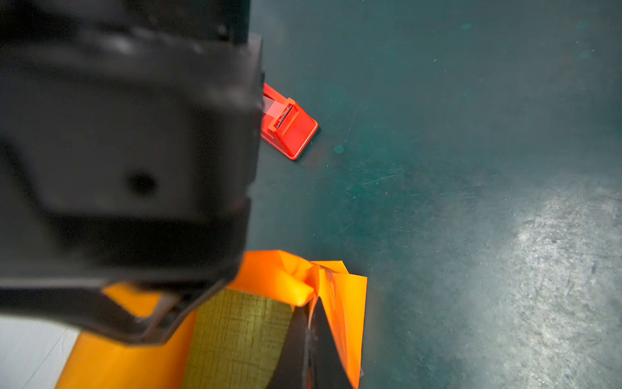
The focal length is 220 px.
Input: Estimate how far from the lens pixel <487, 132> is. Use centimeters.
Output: approximately 22.9 centimetres
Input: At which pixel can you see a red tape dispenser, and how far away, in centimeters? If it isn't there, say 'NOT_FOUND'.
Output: <291, 129>, 27.7 centimetres
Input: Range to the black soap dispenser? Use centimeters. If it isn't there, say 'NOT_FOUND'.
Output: NOT_FOUND
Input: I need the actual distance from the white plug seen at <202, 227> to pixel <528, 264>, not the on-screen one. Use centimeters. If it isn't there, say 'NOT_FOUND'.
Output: NOT_FOUND
